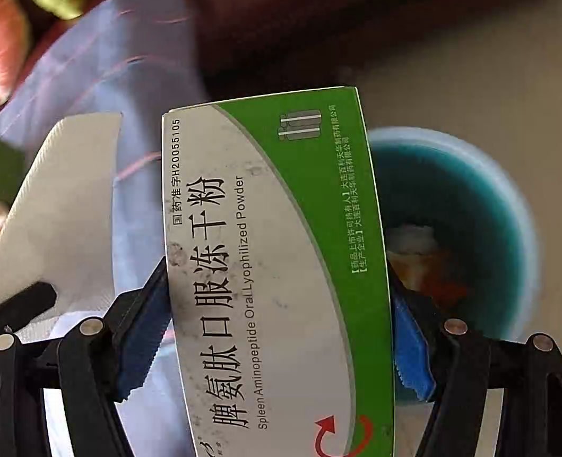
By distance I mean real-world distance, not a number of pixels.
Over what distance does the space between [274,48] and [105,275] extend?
0.51m

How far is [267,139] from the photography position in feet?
0.33

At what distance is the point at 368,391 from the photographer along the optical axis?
3.51 inches

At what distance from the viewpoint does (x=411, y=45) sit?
0.70 metres

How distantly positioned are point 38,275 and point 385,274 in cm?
17.4

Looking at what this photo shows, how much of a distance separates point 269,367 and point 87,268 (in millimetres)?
127

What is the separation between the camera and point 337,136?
3.86 inches

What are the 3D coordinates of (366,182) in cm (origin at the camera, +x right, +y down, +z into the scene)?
(2.6, -1.3, 9.6)

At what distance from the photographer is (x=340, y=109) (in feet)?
0.32

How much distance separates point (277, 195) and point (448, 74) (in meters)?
0.78

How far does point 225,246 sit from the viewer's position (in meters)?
0.10

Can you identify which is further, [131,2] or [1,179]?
[131,2]

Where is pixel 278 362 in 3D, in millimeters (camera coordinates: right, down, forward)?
(-1, 41, 93)

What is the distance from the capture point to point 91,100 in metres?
0.32

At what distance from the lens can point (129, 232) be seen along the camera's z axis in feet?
0.81

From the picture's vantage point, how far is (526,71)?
1.911ft

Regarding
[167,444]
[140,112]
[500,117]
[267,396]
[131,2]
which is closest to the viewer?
[267,396]

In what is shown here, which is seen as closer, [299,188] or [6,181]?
[299,188]

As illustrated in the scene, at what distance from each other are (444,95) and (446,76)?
0.194 feet

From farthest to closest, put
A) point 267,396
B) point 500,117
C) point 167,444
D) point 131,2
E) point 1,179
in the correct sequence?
1. point 500,117
2. point 131,2
3. point 1,179
4. point 167,444
5. point 267,396

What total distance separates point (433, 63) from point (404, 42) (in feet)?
0.44

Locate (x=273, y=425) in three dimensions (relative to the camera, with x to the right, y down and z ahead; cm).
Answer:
(-0.2, 6.4, 9.1)

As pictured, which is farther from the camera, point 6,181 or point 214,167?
point 6,181
